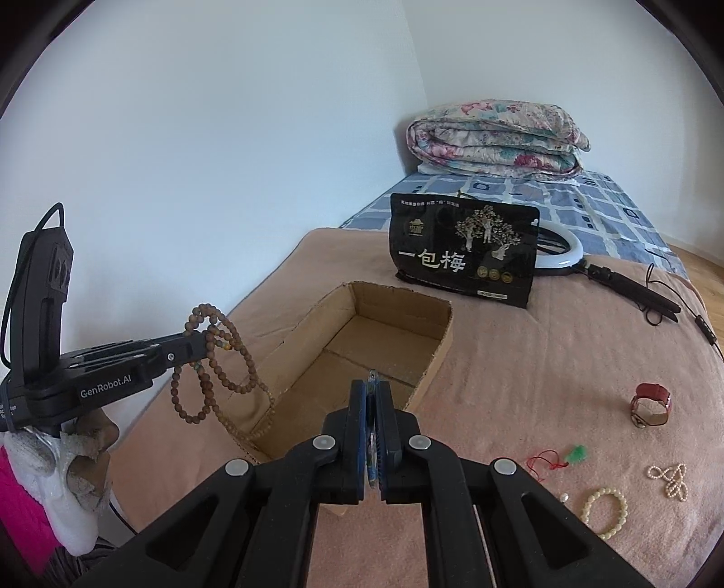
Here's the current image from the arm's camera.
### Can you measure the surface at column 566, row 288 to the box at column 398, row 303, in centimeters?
Just about 29.5 cm.

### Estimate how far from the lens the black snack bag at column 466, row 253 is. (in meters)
I'd estimate 0.390 m.

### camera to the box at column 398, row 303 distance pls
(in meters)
Depth: 0.371 m.

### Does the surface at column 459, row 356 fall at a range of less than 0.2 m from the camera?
no

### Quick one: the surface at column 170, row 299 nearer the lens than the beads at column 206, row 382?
no

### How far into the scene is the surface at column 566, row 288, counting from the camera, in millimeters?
That's 378 mm.

